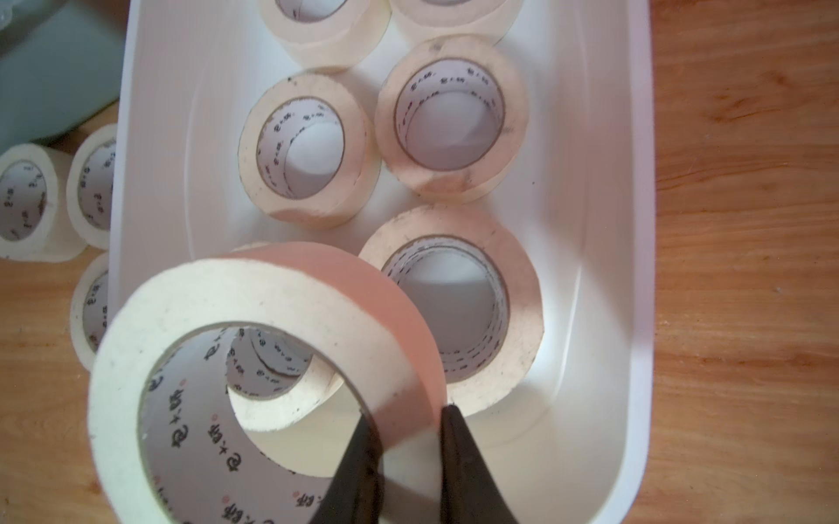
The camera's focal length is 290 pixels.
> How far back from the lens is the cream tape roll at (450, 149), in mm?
Depth: 250 millimetres.
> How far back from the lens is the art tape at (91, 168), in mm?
Depth: 302 millimetres.
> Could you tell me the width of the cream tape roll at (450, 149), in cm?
11.5 centimetres wide.
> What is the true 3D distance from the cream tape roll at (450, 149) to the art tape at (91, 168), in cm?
Around 36.7 centimetres, point to point.
